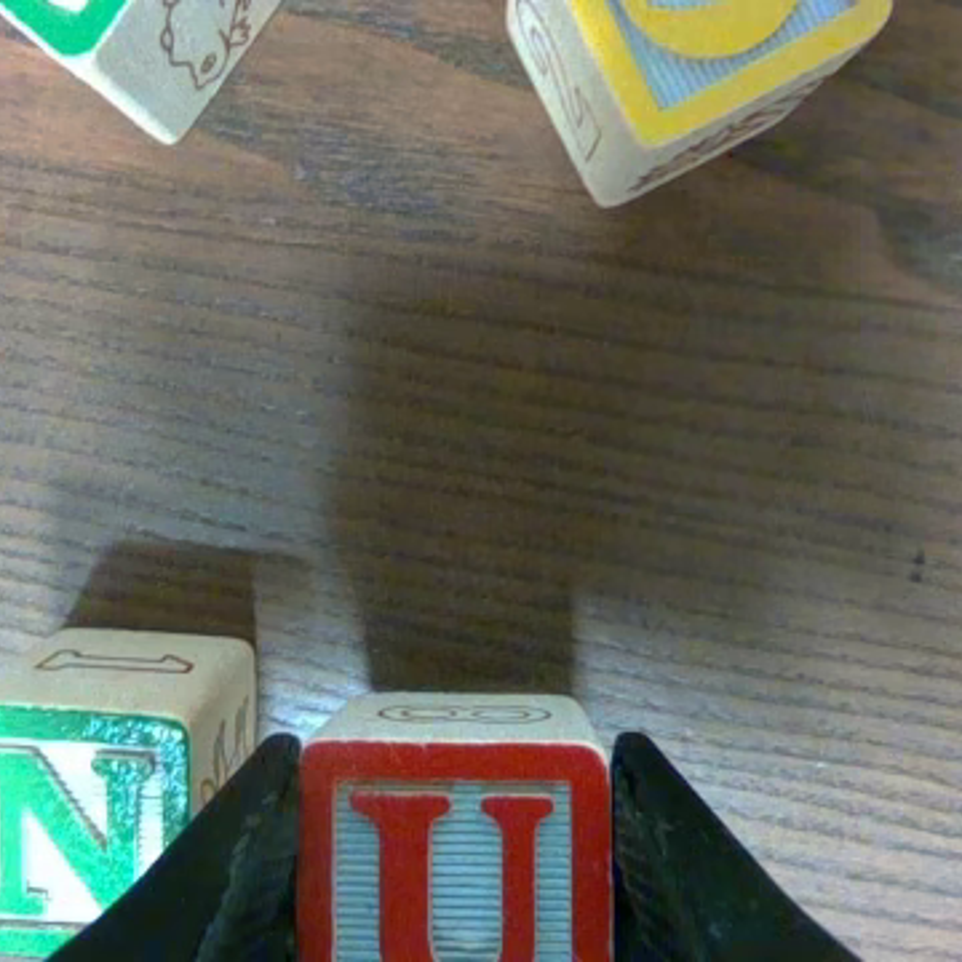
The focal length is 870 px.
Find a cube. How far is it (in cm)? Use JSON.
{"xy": [452, 864], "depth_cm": 7.6}
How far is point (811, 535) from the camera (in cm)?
12.2
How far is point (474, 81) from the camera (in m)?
0.117
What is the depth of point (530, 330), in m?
0.120
